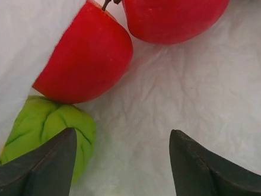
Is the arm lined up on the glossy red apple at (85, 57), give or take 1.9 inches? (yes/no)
yes
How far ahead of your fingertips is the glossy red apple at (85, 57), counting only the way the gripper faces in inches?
1.7
